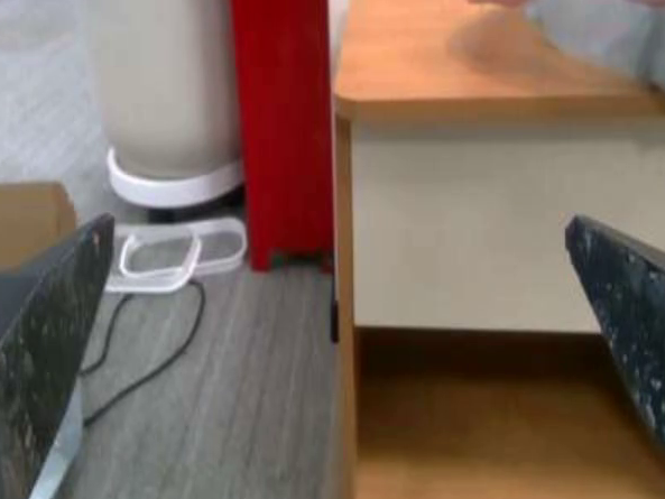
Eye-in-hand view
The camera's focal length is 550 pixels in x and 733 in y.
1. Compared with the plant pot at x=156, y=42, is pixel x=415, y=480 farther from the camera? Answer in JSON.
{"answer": false}
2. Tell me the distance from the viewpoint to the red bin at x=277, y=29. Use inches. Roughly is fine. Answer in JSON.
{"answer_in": 35}
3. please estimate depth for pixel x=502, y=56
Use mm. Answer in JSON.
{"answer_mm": 448}
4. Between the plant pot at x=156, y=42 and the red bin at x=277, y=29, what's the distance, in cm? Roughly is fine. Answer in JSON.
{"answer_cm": 25}
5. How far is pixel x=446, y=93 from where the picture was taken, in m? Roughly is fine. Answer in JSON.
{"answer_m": 0.40}
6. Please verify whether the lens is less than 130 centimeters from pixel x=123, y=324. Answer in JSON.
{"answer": true}
